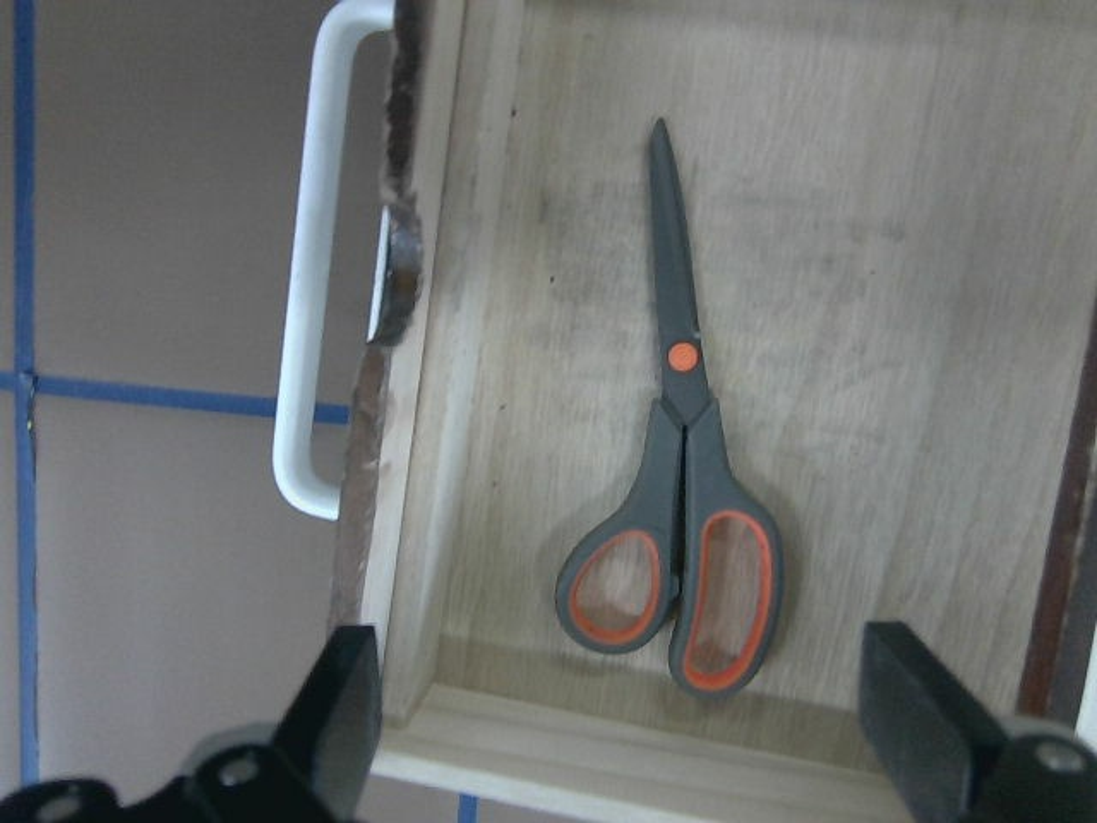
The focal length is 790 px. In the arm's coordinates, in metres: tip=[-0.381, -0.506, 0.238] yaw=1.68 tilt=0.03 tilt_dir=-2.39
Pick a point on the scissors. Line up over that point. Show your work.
Scissors: at (691, 544)
Going straight down, the gripper lands at: (596, 556)
Gap right in the image: about 0.032 m
Gap up in the image: about 0.006 m
Image right, in the arm's axes = (cos(yaw), sin(yaw)) = (cos(1.68), sin(1.68)) = (-0.109, 0.994)
Image up, in the arm's axes = (-sin(yaw), cos(yaw)) = (-0.994, -0.109)
Move = gap right * image right + gap up * image up = 0.032 * (-0.109, 0.994) + 0.006 * (-0.994, -0.109) = (-0.009, 0.031) m
New position = tip + move = (-0.381, -0.506) + (-0.009, 0.031) = (-0.390, -0.475) m
Length of the move = sqrt((-0.009)^2 + 0.031^2) = 0.032 m
Lined up before moving (within 0.02 m)? 0.032 >= 0.02, so no
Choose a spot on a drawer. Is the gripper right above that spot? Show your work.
Drawer: at (888, 158)
Going straight down, the gripper lands at: (596, 556)
Gap right in the image: about 0.096 m
Gap up in the image: about 0.131 m
Image right, in the arm's axes = (cos(yaw), sin(yaw)) = (cos(1.68), sin(1.68)) = (-0.109, 0.994)
Image up, in the arm's axes = (-sin(yaw), cos(yaw)) = (-0.994, -0.109)
Move = gap right * image right + gap up * image up = 0.096 * (-0.109, 0.994) + 0.131 * (-0.994, -0.109) = (-0.141, 0.081) m
New position = tip + move = (-0.381, -0.506) + (-0.141, 0.081) = (-0.522, -0.425) m
Length of the move = sqrt((-0.141)^2 + 0.081^2) = 0.163 m
Lined up (within 0.02 m)? 0.163 >= 0.02, so no
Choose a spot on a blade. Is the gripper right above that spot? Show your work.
Blade: at (676, 300)
Going straight down, the gripper lands at: (596, 556)
Gap right in the image: about 0.027 m
Gap up in the image: about 0.086 m
Image right, in the arm's axes = (cos(yaw), sin(yaw)) = (cos(1.68), sin(1.68)) = (-0.109, 0.994)
Image up, in the arm's axes = (-sin(yaw), cos(yaw)) = (-0.994, -0.109)
Move = gap right * image right + gap up * image up = 0.027 * (-0.109, 0.994) + 0.086 * (-0.994, -0.109) = (-0.088, 0.017) m
New position = tip + move = (-0.381, -0.506) + (-0.088, 0.017) = (-0.469, -0.489) m
Length of the move = sqrt((-0.088)^2 + 0.017^2) = 0.090 m
Lined up (within 0.02 m)? 0.090 >= 0.02, so no
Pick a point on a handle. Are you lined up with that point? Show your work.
Handle: at (732, 566)
Going straight down, the gripper lands at: (596, 556)
Gap right in the image: about 0.047 m
Gap up in the image: about -0.004 m
Image right, in the arm's axes = (cos(yaw), sin(yaw)) = (cos(1.68), sin(1.68)) = (-0.109, 0.994)
Image up, in the arm's axes = (-sin(yaw), cos(yaw)) = (-0.994, -0.109)
Move = gap right * image right + gap up * image up = 0.047 * (-0.109, 0.994) + (-0.004) * (-0.994, -0.109) = (-0.001, 0.047) m
New position = tip + move = (-0.381, -0.506) + (-0.001, 0.047) = (-0.382, -0.459) m
Length of the move = sqrt((-0.001)^2 + 0.047^2) = 0.047 m
Lined up (within 0.02 m)? 0.047 >= 0.02, so no
